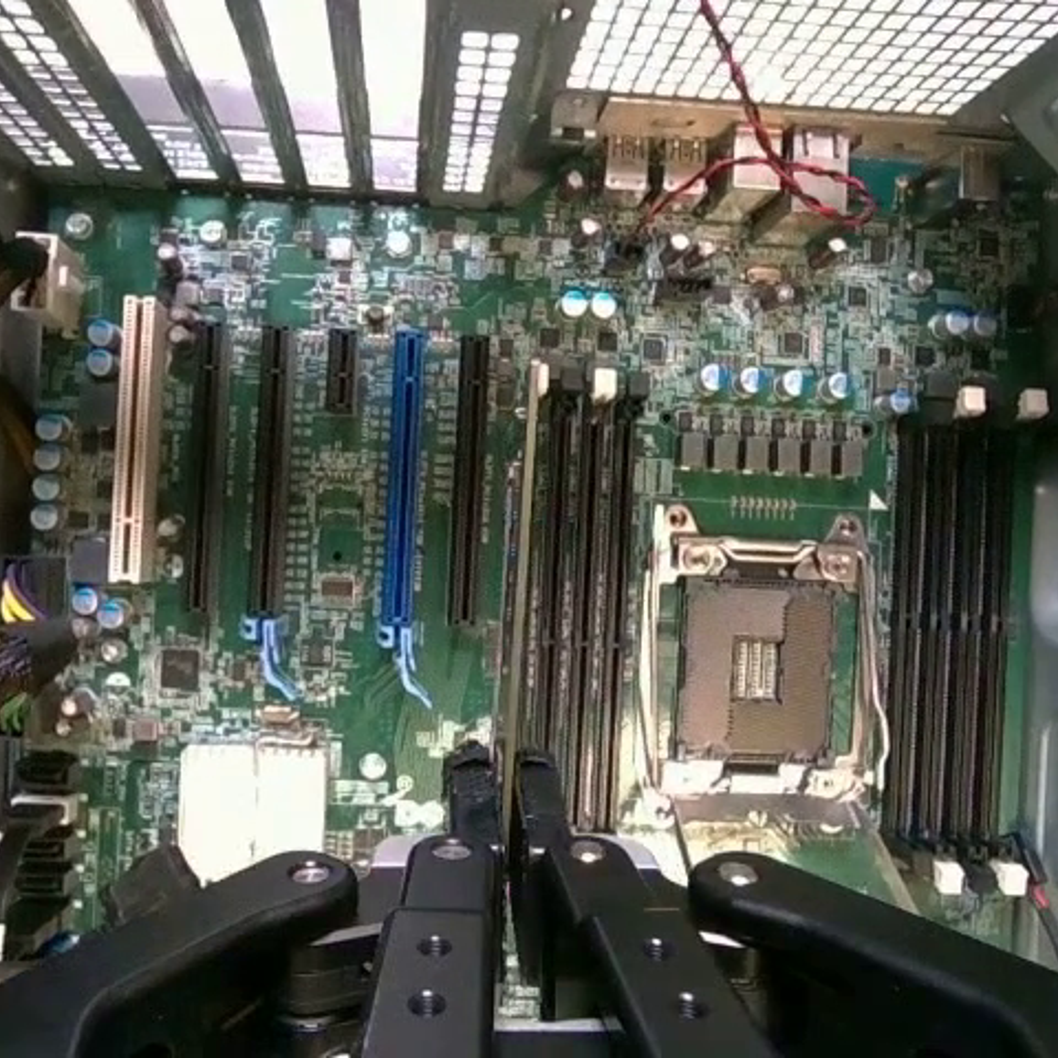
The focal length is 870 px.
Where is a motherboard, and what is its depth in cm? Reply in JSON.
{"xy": [400, 483], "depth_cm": 26.6}
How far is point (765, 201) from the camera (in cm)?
26.2
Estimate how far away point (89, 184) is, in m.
0.27
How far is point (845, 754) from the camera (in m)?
0.28
